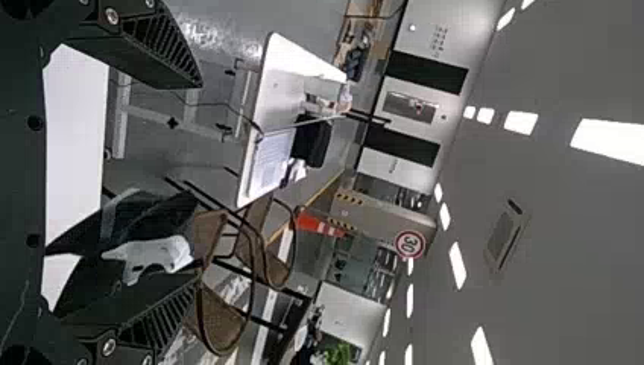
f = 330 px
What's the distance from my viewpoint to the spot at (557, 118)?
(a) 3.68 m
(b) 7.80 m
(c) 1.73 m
a
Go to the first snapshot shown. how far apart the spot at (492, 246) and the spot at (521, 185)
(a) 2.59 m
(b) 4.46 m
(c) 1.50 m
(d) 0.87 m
d
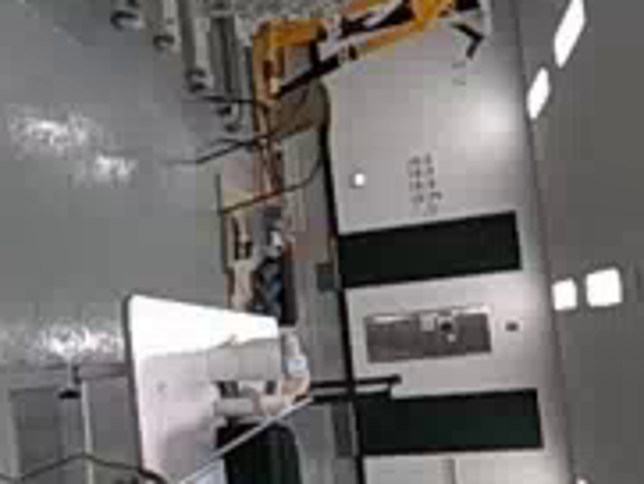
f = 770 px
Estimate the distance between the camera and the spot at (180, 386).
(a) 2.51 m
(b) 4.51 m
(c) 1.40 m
c
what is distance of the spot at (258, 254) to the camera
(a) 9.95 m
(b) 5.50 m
b
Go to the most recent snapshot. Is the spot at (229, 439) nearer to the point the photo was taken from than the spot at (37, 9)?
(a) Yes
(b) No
a
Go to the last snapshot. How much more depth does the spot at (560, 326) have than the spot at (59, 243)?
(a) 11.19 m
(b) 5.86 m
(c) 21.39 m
b
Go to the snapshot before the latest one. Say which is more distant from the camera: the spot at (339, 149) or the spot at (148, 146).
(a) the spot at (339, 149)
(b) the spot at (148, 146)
a
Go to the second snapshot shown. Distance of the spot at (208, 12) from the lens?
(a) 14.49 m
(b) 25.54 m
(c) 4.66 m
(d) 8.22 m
c
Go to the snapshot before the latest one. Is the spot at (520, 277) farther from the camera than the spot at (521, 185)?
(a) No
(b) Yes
a
